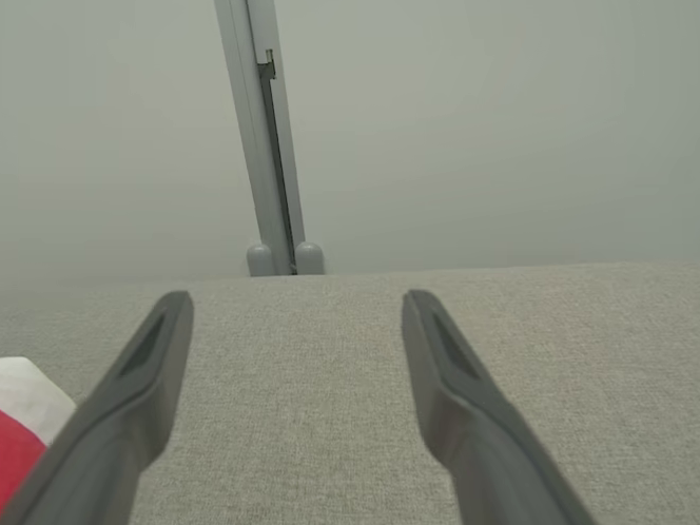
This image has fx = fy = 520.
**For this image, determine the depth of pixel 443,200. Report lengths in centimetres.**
71.0 centimetres.

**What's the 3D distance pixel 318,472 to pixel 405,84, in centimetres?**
51.1 centimetres.

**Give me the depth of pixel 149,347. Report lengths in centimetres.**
8.9 centimetres.

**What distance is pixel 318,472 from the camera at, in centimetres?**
23.9 centimetres.

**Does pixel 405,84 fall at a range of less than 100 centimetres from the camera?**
Yep.

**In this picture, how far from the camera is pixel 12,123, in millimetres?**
676 millimetres.

